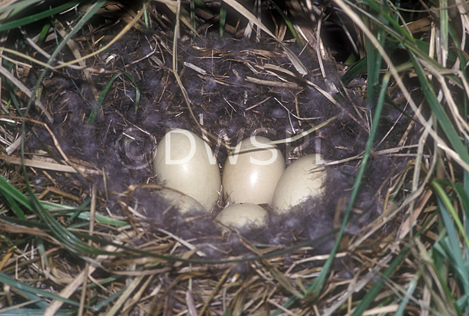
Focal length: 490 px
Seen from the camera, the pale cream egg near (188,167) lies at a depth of 31.3cm.
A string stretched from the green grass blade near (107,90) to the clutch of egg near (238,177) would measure 10.0cm.
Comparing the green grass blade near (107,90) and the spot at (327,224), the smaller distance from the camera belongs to the spot at (327,224).
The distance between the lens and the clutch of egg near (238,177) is 32.4cm.
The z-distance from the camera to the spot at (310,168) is 30.3cm.
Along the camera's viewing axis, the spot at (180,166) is 31.2cm out.
